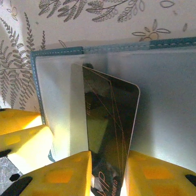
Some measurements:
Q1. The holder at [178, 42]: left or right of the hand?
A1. right

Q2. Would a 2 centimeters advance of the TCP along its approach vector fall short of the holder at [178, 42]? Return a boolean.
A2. false

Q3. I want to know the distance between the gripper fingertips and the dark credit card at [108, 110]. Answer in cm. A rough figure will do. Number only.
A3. 3

